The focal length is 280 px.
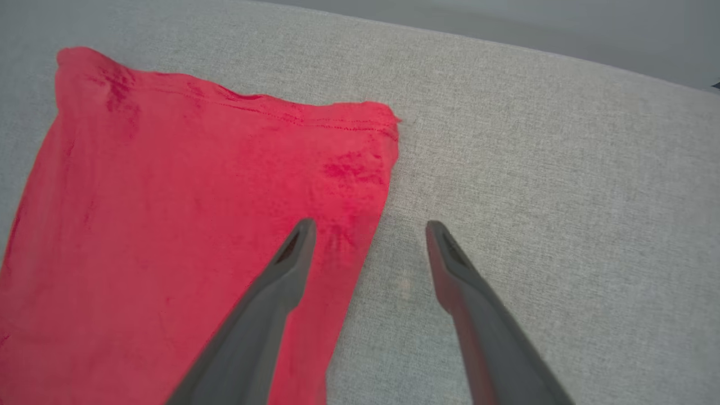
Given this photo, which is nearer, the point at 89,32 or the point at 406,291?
the point at 406,291

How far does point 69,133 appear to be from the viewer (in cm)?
20.9

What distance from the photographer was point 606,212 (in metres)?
0.181

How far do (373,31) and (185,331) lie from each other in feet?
0.871

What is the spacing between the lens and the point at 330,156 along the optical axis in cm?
19.1

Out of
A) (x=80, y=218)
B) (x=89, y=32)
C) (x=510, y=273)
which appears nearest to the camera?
(x=510, y=273)

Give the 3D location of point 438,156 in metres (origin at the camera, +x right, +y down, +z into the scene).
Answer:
(0.056, -0.031, 0.194)

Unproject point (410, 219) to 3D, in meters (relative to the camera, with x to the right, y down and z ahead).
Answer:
(0.035, 0.013, 0.188)

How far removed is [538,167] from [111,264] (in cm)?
31.3

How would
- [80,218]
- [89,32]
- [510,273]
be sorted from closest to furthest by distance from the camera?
1. [510,273]
2. [80,218]
3. [89,32]

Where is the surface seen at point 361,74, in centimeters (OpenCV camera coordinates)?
(0.2, -9.8, 21.2)

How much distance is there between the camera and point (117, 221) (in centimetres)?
19.9

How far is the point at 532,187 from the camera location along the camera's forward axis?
0.186 metres

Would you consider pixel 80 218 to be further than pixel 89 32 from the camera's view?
No

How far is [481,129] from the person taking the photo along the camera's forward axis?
0.197 metres

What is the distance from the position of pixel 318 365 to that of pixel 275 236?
9.0cm

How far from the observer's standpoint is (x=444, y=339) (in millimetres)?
176

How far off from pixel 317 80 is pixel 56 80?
21.7 centimetres

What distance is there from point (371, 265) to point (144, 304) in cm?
16.3

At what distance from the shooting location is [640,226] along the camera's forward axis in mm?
178

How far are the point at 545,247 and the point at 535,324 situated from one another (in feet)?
0.164

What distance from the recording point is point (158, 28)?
0.235 m

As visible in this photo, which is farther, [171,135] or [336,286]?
[171,135]
